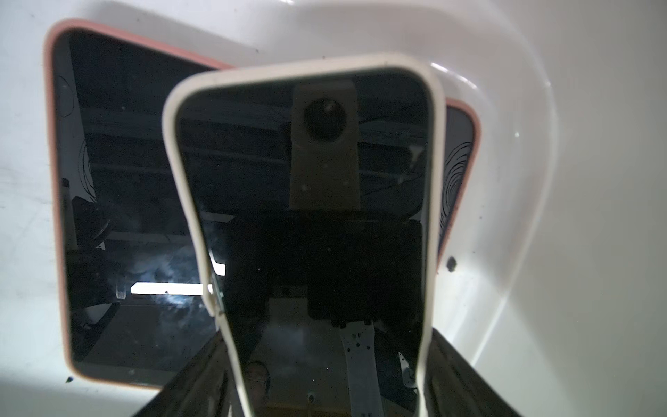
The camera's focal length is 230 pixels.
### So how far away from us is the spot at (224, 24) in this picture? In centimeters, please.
8.3

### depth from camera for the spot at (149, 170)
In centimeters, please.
9.0

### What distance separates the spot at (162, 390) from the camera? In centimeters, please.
6.3

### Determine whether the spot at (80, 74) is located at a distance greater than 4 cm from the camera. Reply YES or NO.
YES

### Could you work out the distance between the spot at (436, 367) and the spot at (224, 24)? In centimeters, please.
13.6

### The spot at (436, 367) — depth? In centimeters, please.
8.2

